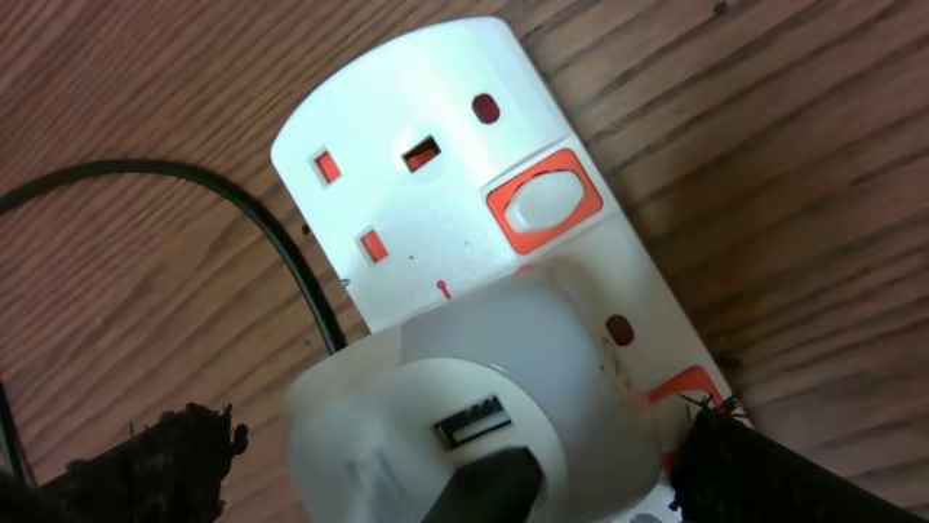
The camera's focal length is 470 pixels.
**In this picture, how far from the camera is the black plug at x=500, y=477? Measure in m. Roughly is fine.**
Around 0.07 m.

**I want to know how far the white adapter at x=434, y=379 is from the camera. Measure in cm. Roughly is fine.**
The depth is 8 cm.

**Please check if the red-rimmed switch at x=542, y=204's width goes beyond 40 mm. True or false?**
false

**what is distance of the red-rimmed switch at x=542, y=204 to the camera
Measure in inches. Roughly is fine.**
It's 4 in away.

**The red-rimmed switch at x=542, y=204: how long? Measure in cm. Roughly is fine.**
About 2 cm.

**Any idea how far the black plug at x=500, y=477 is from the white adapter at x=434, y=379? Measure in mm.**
Approximately 17 mm.

